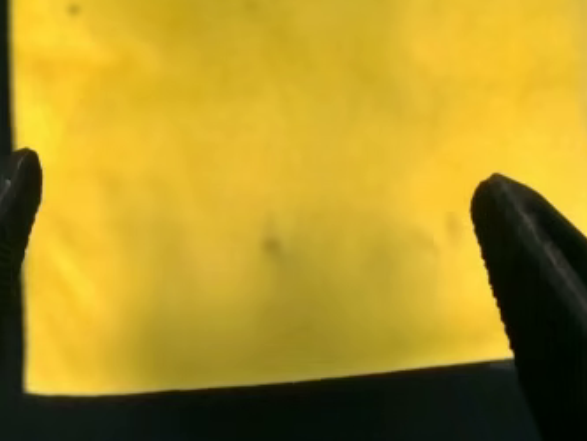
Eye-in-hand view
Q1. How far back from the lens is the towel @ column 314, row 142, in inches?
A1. approx. 9.8 inches

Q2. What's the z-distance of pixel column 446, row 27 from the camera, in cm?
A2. approx. 26.8 centimetres

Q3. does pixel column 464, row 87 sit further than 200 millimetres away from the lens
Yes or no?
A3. yes

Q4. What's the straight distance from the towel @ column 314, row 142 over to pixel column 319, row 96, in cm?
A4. approx. 2.0 centimetres

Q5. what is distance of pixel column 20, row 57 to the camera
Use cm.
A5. approx. 21.1 centimetres

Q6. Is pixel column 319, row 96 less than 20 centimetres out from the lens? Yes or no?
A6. no

